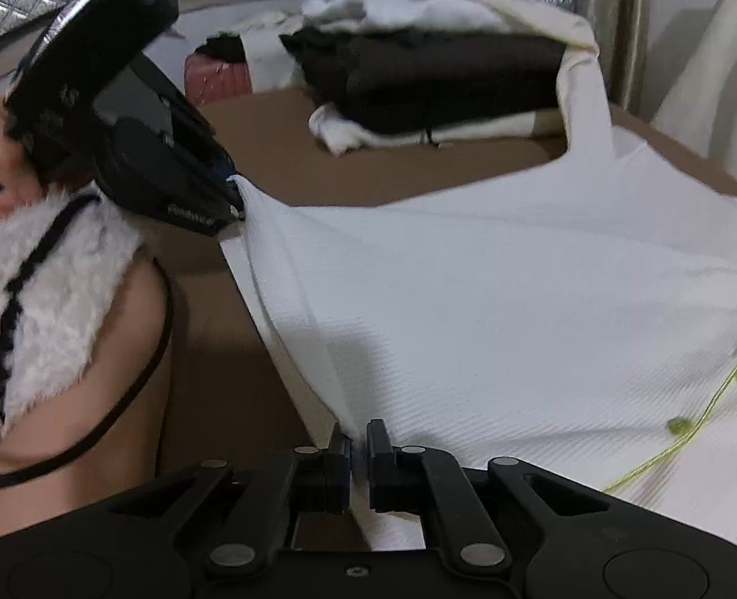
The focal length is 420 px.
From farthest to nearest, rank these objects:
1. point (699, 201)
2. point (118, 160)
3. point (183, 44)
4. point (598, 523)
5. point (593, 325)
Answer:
point (183, 44)
point (699, 201)
point (593, 325)
point (118, 160)
point (598, 523)

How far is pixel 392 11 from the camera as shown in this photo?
366 millimetres

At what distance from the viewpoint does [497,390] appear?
0.632 feet

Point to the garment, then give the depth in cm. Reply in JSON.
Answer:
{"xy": [504, 312], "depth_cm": 23.1}

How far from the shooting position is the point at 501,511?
79mm

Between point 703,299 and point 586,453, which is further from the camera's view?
point 703,299

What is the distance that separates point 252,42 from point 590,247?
0.670 m

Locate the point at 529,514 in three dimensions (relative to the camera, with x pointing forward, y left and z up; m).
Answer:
(0.066, -0.030, -0.038)

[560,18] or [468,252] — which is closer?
[468,252]

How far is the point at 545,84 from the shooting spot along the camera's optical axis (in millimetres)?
431

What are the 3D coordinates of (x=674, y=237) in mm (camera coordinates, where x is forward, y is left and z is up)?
(317, -285, 66)

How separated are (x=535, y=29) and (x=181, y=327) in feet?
1.565

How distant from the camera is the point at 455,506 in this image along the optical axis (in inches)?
2.77

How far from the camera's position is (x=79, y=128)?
14.2 cm

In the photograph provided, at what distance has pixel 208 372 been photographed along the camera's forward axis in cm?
22.8

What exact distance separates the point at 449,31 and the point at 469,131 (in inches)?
4.78

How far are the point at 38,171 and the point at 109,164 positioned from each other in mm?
54

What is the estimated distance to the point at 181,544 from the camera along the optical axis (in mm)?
57
